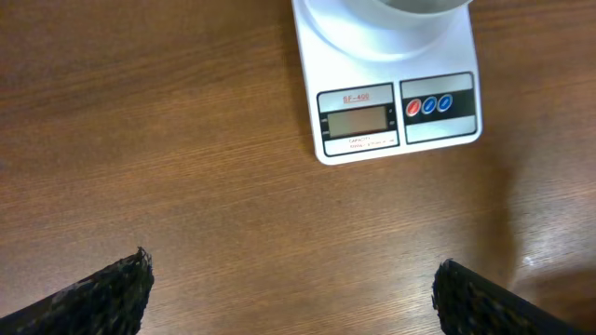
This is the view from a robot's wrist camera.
distance camera to the surface at (269, 303): 26.9 centimetres
depth at the surface at (407, 119): 26.4 centimetres
lens-to-surface at (202, 20) distance: 27.1 centimetres
the surface at (20, 35) camera depth: 25.9 centimetres
depth to the surface at (207, 230): 26.7 centimetres
the surface at (333, 269) distance to camera: 27.4 centimetres
the surface at (223, 124) camera distance: 27.0 centimetres
